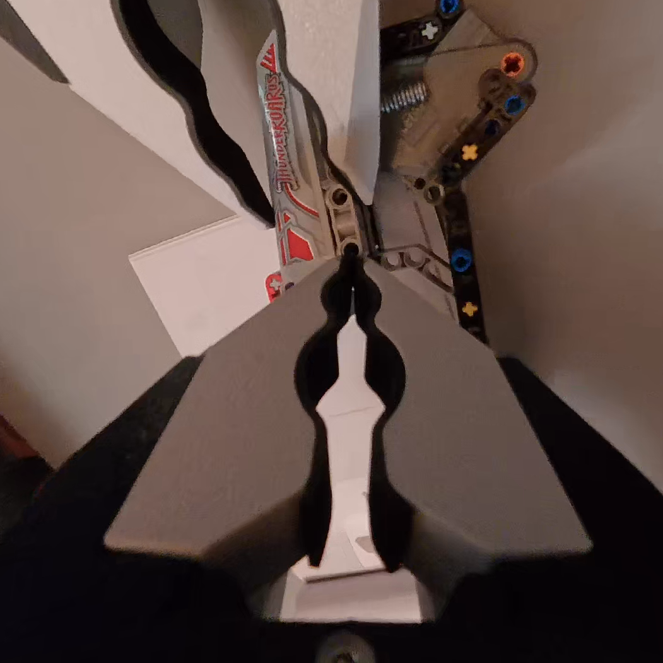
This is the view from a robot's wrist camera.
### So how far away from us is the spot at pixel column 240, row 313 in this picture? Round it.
about 0.22 meters

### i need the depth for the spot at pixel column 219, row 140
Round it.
about 0.14 meters

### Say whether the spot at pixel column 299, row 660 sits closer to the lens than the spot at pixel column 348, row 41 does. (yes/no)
yes

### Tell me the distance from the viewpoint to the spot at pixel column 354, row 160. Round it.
about 0.13 meters

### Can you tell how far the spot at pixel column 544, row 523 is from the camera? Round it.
about 0.07 meters

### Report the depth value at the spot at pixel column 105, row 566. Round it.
about 0.06 meters

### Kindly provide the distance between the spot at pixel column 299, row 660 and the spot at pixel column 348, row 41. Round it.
about 0.11 meters

